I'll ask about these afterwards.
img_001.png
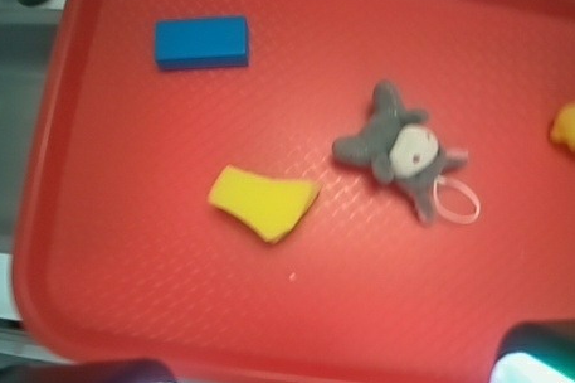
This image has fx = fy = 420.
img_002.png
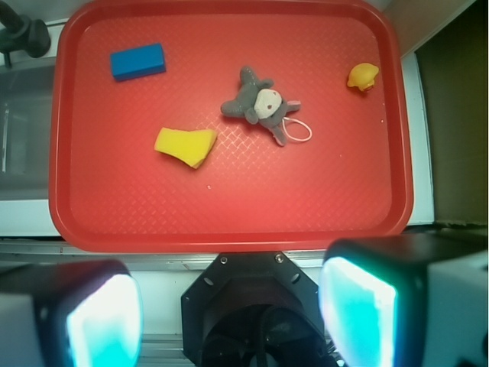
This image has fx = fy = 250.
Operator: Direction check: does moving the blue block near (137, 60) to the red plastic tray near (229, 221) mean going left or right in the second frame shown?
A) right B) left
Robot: A
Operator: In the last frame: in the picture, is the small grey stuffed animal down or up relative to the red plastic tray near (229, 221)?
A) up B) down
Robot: A
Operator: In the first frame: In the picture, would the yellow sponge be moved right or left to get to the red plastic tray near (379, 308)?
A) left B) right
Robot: B
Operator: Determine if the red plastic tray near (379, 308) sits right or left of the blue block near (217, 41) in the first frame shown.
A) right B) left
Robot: A
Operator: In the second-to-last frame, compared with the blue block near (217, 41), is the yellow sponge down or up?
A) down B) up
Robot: A
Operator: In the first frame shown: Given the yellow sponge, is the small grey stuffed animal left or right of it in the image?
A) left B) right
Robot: B
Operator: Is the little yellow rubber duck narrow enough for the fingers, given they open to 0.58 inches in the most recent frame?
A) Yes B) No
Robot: B
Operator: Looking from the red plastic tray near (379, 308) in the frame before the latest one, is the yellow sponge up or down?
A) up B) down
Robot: A
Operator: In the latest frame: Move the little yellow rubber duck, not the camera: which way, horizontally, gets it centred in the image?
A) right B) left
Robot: B
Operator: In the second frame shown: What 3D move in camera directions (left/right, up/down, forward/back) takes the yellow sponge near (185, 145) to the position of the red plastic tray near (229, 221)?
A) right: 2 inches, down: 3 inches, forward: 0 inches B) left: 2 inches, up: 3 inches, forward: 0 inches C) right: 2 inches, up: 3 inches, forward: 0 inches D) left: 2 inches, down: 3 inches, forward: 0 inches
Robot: A
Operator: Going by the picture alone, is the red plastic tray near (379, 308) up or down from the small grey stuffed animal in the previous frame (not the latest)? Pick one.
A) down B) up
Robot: A
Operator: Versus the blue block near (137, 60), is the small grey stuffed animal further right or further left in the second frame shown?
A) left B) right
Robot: B
